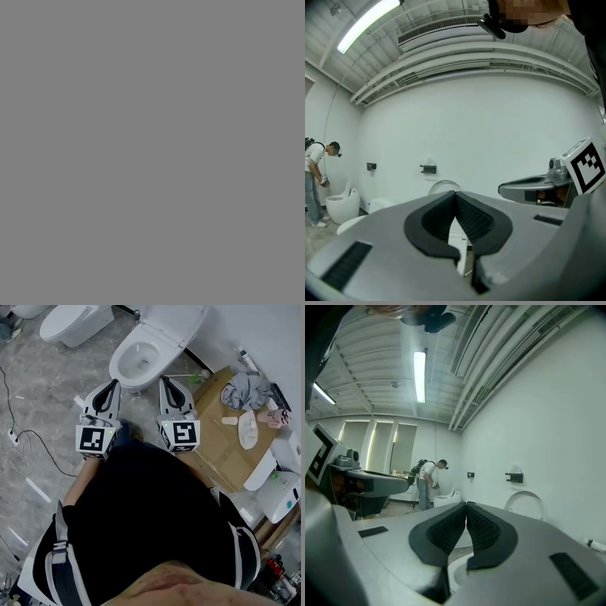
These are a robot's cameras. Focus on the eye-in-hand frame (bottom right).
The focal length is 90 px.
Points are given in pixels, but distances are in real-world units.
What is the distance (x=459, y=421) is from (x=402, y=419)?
2094 millimetres

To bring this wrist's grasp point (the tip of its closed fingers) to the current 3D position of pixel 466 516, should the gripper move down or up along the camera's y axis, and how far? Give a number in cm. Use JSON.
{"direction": "down", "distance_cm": 2.3}

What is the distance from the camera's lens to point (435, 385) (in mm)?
1763

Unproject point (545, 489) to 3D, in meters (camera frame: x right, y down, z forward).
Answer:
(0.728, 0.282, 0.481)

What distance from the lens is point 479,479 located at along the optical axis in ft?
5.182

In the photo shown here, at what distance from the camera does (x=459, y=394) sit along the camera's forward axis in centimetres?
200.1

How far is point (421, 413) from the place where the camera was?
285.1cm

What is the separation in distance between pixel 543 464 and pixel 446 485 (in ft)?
8.186

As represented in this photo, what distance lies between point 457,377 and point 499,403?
1082mm

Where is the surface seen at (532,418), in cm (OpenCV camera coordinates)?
(78.2, -39.3, 67.7)

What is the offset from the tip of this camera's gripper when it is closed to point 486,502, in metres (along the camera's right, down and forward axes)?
(0.479, 0.696, 1.144)

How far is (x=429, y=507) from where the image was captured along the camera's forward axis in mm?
1961

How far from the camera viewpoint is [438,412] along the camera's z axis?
110.19 inches

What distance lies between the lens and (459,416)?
2.407m

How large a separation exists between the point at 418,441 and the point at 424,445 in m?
0.247

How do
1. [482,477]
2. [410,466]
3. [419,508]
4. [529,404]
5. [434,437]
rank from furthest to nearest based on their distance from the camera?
[434,437], [410,466], [419,508], [482,477], [529,404]

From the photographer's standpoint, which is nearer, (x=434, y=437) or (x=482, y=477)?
(x=482, y=477)

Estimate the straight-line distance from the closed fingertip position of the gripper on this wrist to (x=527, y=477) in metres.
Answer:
0.905

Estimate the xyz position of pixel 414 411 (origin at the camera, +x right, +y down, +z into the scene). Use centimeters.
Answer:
(-131.2, -137.0, 256.4)

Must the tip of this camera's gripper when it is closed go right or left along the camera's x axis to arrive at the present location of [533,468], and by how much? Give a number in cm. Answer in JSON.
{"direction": "right", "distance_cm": 70.9}

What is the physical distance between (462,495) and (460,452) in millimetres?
1400

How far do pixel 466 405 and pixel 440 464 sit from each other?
1.511 m

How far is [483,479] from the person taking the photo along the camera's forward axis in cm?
144.8

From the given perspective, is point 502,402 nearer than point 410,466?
Yes

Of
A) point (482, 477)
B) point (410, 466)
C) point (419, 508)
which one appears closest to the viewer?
point (482, 477)

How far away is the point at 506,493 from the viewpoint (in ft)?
2.981

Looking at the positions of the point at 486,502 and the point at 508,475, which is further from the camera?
the point at 486,502
